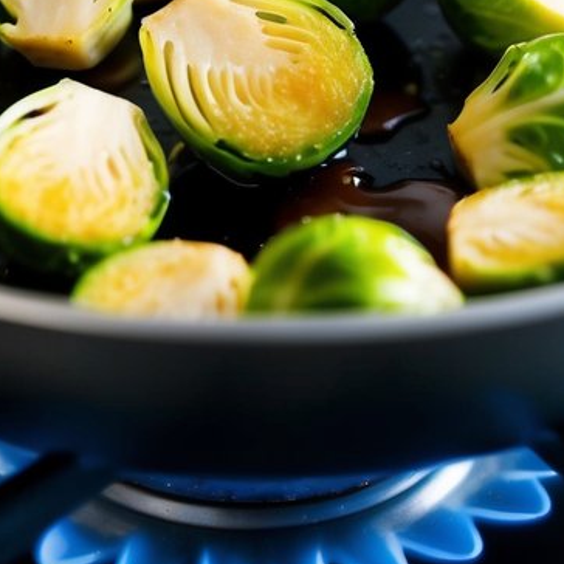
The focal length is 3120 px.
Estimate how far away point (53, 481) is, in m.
0.438
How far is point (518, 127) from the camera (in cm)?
51.3
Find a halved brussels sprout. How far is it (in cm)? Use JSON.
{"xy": [257, 73], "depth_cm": 52.2}
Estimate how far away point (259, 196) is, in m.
0.520
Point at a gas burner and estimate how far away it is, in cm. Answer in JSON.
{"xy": [234, 519], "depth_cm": 47.7}
